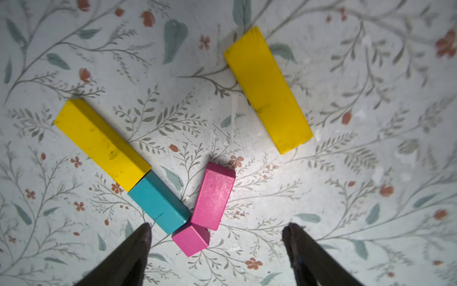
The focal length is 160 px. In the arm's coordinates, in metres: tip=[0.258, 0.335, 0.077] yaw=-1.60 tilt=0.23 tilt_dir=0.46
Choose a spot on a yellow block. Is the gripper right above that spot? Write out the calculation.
Yellow block: pixel (250, 58)
Spot straight below the gripper: (229, 183)
Gap right in the picture ~ 0.013 m
Gap up in the picture ~ 0.097 m
Picture right, in the arm's axes = (cos(yaw), sin(yaw)) = (cos(-1.60), sin(-1.60)) = (-0.029, -1.000)
Picture up, in the arm's axes = (-sin(yaw), cos(yaw)) = (1.000, -0.029)
Move = gap right * picture right + gap up * picture up = 0.013 * (-0.029, -1.000) + 0.097 * (1.000, -0.029) = (0.097, -0.016) m
Goal = tip + move = (0.258, 0.335) + (0.097, -0.016) = (0.355, 0.319) m
Distance to move = sqrt(0.097**2 + (-0.016)**2) = 0.098 m
Lined up (within 0.02 m)? 0.098 >= 0.02, so no
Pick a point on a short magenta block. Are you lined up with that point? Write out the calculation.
Short magenta block: pixel (218, 183)
Spot straight below the gripper: (229, 183)
Gap right in the picture ~ -0.010 m
Gap up in the picture ~ 0.000 m
Picture right, in the arm's axes = (cos(yaw), sin(yaw)) = (cos(-1.60), sin(-1.60)) = (-0.029, -1.000)
Picture up, in the arm's axes = (-sin(yaw), cos(yaw)) = (1.000, -0.029)
Move = gap right * picture right + gap up * picture up = -0.010 * (-0.029, -1.000) + 0.000 * (1.000, -0.029) = (0.000, 0.010) m
Goal = tip + move = (0.258, 0.335) + (0.000, 0.010) = (0.258, 0.345) m
Distance to move = sqrt(0.000**2 + 0.010**2) = 0.010 m
Lined up (within 0.02 m)? 0.010 < 0.02, so yes
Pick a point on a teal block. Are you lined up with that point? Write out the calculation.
Teal block: pixel (151, 194)
Spot straight below the gripper: (229, 183)
Gap right in the picture ~ -0.076 m
Gap up in the picture ~ -0.015 m
Picture right, in the arm's axes = (cos(yaw), sin(yaw)) = (cos(-1.60), sin(-1.60)) = (-0.029, -1.000)
Picture up, in the arm's axes = (-sin(yaw), cos(yaw)) = (1.000, -0.029)
Move = gap right * picture right + gap up * picture up = -0.076 * (-0.029, -1.000) + (-0.015) * (1.000, -0.029) = (-0.013, 0.076) m
Goal = tip + move = (0.258, 0.335) + (-0.013, 0.076) = (0.245, 0.411) m
Distance to move = sqrt((-0.013)**2 + 0.076**2) = 0.077 m
Lined up (within 0.02 m)? 0.077 >= 0.02, so no
